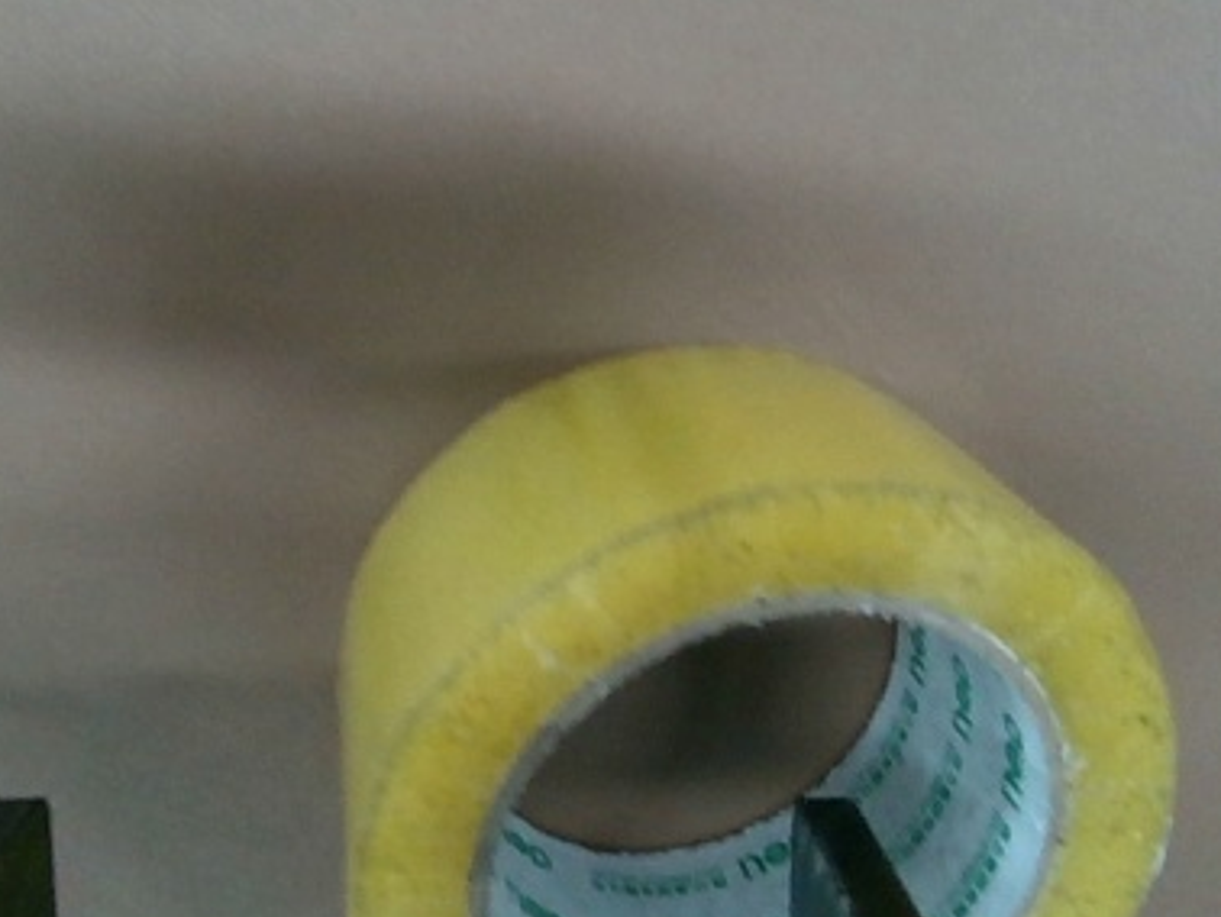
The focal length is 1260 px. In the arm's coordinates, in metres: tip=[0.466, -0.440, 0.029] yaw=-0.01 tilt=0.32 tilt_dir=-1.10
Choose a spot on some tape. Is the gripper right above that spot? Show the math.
Tape: at (663, 498)
Where the gripper would land: (425, 826)
Error right in the image ≈ 0.030 m
Error up in the image ≈ 0.048 m
Image right, in the arm's axes = (cos(yaw), sin(yaw)) = (cos(-0.01), sin(-0.01)) = (1.000, -0.010)
Image up, in the arm's axes = (-sin(yaw), cos(yaw)) = (0.010, 1.000)
Move = error right × image right + error up × image up = 0.030 × (1.000, -0.010) + 0.048 × (0.010, 1.000) = (0.030, 0.048) m
Target = tip + move = (0.466, -0.440) + (0.030, 0.048) = (0.496, -0.392) m
Distance to move = √(0.030² + 0.048²) = 0.057 m
Lined up (within 0.02 m)? 0.057 ≥ 0.02, so no
